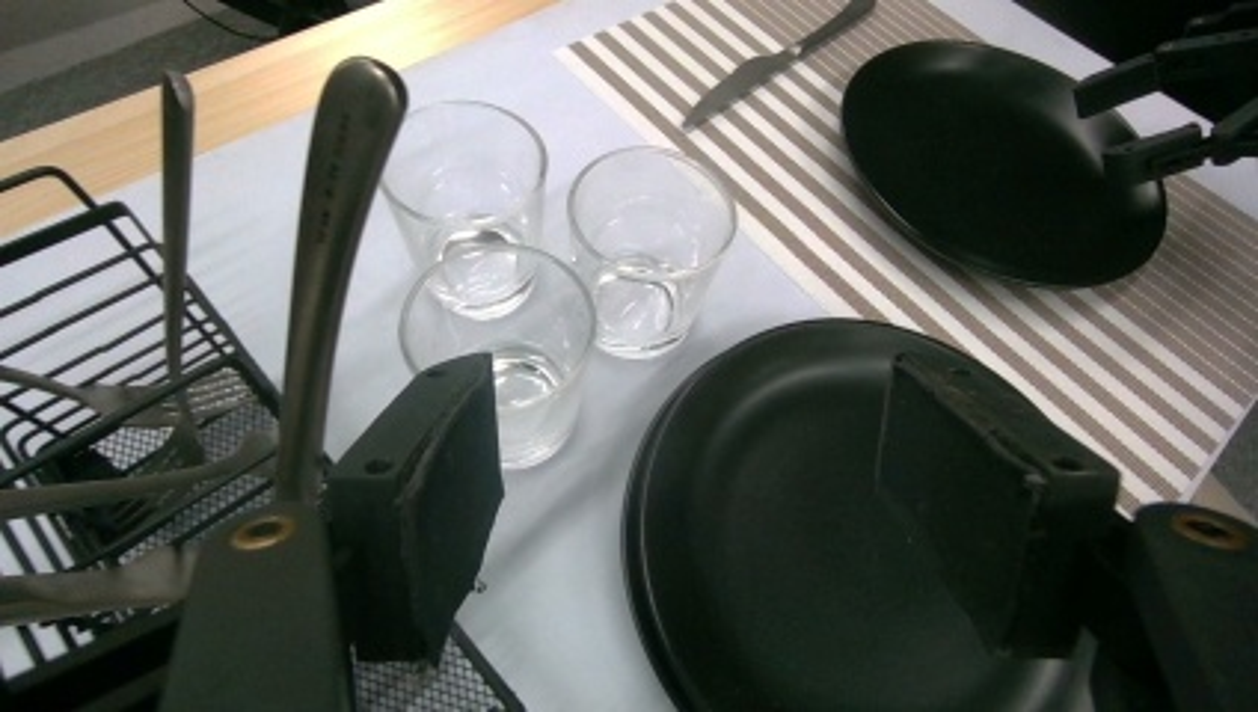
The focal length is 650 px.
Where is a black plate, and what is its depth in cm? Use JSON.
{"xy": [977, 149], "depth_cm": 43.2}
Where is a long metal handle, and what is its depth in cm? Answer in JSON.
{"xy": [360, 111], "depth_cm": 12.4}
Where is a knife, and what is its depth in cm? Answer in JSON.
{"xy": [758, 69], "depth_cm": 45.3}
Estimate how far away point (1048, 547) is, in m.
0.068
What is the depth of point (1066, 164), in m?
0.432
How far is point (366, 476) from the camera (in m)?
0.068
